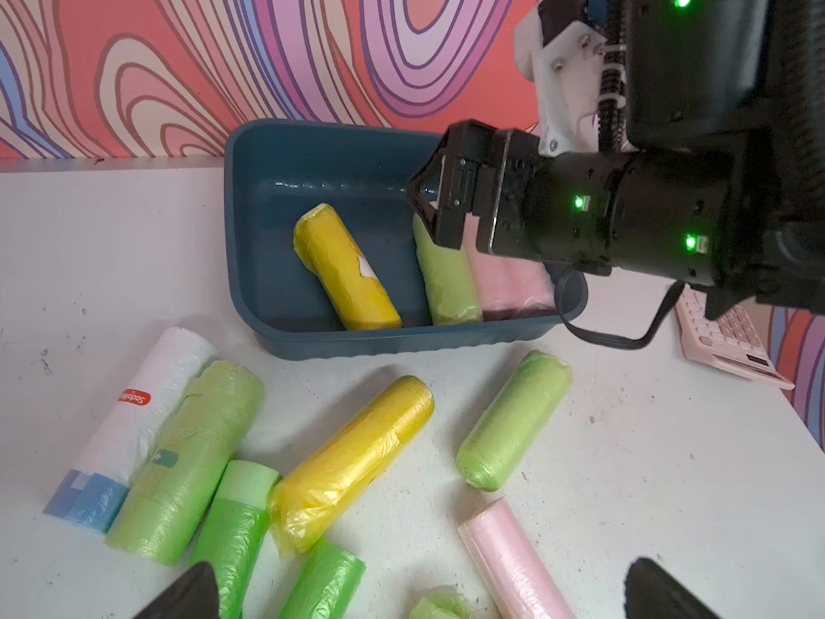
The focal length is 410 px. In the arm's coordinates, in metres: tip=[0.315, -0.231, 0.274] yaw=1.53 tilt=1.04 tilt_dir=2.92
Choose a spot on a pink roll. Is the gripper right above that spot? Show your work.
Pink roll: pixel (539, 616)
Where the gripper would land: (323, 609)
Gap right in the picture ~ 0.158 m
Gap up in the picture ~ -0.004 m
Picture right, in the arm's axes = (cos(yaw), sin(yaw)) = (cos(1.53), sin(1.53)) = (0.041, 0.999)
Picture up, in the arm's axes = (-sin(yaw), cos(yaw)) = (-0.999, 0.041)
Move = gap right * picture right + gap up * picture up = 0.158 * (0.041, 0.999) + (-0.004) * (-0.999, 0.041) = (0.010, 0.158) m
New position = tip + move = (0.315, -0.231) + (0.010, 0.158) = (0.325, -0.073) m
Length of the move = sqrt(0.010**2 + 0.158**2) = 0.158 m
Lined up (within 0.02 m)? 0.158 >= 0.02, so no
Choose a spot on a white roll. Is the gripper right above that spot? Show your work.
White roll: pixel (93, 489)
Where the gripper would land: (323, 609)
Gap right in the picture ~ -0.156 m
Gap up in the picture ~ 0.063 m
Picture right, in the arm's axes = (cos(yaw), sin(yaw)) = (cos(1.53), sin(1.53)) = (0.041, 0.999)
Picture up, in the arm's axes = (-sin(yaw), cos(yaw)) = (-0.999, 0.041)
Move = gap right * picture right + gap up * picture up = -0.156 * (0.041, 0.999) + 0.063 * (-0.999, 0.041) = (-0.069, -0.153) m
New position = tip + move = (0.315, -0.231) + (-0.069, -0.153) = (0.246, -0.384) m
Length of the move = sqrt((-0.069)**2 + (-0.153)**2) = 0.168 m
Lined up (within 0.02 m)? 0.168 >= 0.02, so no
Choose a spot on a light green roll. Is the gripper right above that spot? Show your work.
Light green roll: pixel (175, 484)
Where the gripper would land: (323, 609)
Gap right in the picture ~ -0.107 m
Gap up in the picture ~ 0.068 m
Picture right, in the arm's axes = (cos(yaw), sin(yaw)) = (cos(1.53), sin(1.53)) = (0.041, 0.999)
Picture up, in the arm's axes = (-sin(yaw), cos(yaw)) = (-0.999, 0.041)
Move = gap right * picture right + gap up * picture up = -0.107 * (0.041, 0.999) + 0.068 * (-0.999, 0.041) = (-0.072, -0.104) m
New position = tip + move = (0.315, -0.231) + (-0.072, -0.104) = (0.243, -0.335) m
Length of the move = sqrt((-0.072)**2 + (-0.104)**2) = 0.126 m
Lined up (within 0.02 m)? 0.126 >= 0.02, so no
